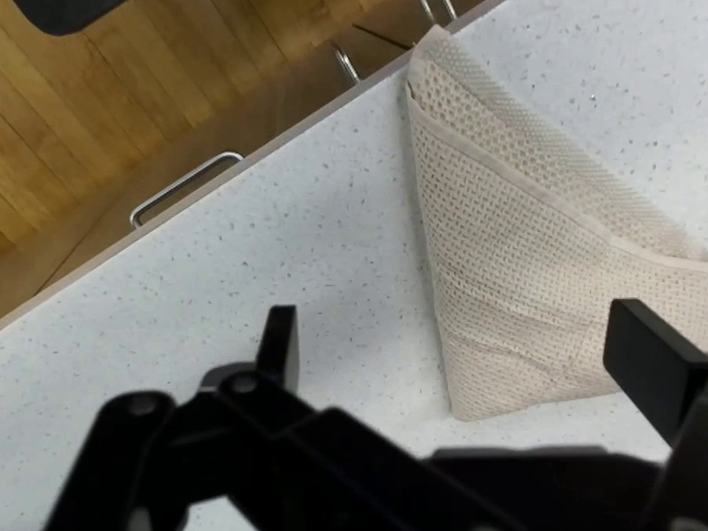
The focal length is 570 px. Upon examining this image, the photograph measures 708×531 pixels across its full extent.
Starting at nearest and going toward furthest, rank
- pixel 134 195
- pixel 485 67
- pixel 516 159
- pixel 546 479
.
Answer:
pixel 546 479
pixel 485 67
pixel 516 159
pixel 134 195

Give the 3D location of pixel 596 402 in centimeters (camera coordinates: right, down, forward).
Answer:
(17.9, 10.2, 42.9)

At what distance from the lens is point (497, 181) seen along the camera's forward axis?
0.344 m

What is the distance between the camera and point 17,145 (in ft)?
3.701

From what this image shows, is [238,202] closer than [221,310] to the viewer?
Yes

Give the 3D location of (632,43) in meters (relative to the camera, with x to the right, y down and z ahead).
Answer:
(0.155, -0.124, 0.322)

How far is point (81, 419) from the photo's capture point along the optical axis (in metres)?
0.389

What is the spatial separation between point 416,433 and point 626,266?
0.611 ft

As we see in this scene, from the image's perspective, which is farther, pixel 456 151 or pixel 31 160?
pixel 31 160

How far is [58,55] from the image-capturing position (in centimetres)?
106.8

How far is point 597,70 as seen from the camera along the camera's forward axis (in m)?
0.326

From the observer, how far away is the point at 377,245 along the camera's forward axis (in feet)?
1.171

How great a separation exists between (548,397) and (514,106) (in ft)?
0.690

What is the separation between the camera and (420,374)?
401mm

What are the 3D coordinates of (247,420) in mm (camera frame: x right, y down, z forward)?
(-19, 27, 101)

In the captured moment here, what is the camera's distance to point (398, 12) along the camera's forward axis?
76.6 cm

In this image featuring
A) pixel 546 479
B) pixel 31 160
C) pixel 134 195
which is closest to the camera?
pixel 546 479

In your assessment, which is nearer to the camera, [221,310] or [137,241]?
[137,241]

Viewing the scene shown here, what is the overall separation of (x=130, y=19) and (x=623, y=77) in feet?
3.234

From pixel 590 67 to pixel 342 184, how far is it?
6.10 inches

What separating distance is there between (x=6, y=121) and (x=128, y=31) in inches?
11.95

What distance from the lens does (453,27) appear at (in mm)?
318

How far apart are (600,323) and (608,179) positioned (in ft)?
0.333
